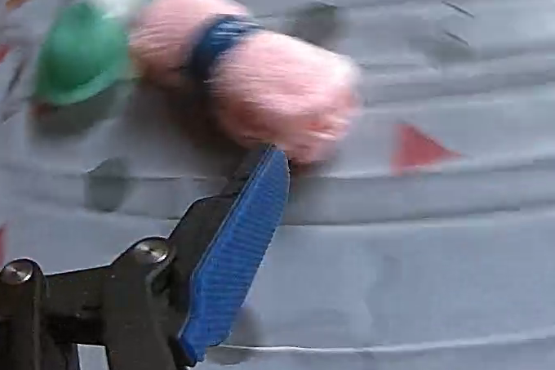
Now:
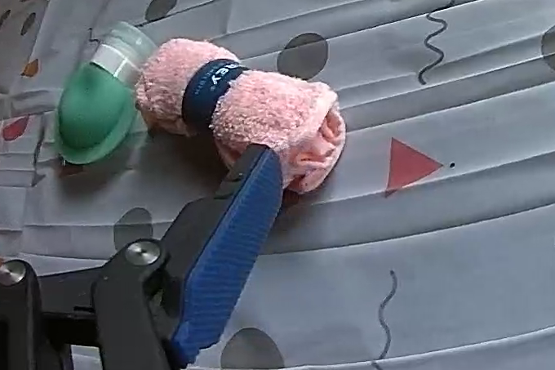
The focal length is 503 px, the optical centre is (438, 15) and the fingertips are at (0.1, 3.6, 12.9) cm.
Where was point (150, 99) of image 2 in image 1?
[145, 46]
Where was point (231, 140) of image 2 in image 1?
[229, 99]
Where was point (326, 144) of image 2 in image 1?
[337, 117]
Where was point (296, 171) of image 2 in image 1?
[301, 141]
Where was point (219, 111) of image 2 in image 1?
[220, 67]
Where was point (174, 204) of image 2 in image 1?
[156, 161]
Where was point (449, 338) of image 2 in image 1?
[443, 331]
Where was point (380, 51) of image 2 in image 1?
[396, 31]
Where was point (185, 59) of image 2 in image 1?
[191, 9]
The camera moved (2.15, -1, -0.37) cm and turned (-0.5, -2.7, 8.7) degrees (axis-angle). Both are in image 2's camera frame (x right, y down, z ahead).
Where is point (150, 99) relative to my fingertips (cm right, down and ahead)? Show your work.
Match in image 1: (145, 46)
Lens distortion: too large to triangulate
Depth: about 22.5 cm
Right of the camera: about -14.8 cm
Down from the camera: about 4.3 cm
Offset = (right, down, depth) - fingertips = (-14.8, 4.3, 22.5) - (0.1, 3.6, 12.9) = (-14.9, 0.7, 9.6) cm
Between the fingers? no
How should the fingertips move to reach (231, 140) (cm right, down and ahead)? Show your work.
Match in image 1: (229, 99)
Lens distortion: too large to triangulate
Depth: about 19.9 cm
Right of the camera: about -8.9 cm
Down from the camera: about 5.4 cm
Offset = (right, down, depth) - fingertips = (-8.9, 5.4, 19.9) - (0.1, 3.6, 12.9) = (-9.0, 1.8, 7.0) cm
Between the fingers? no
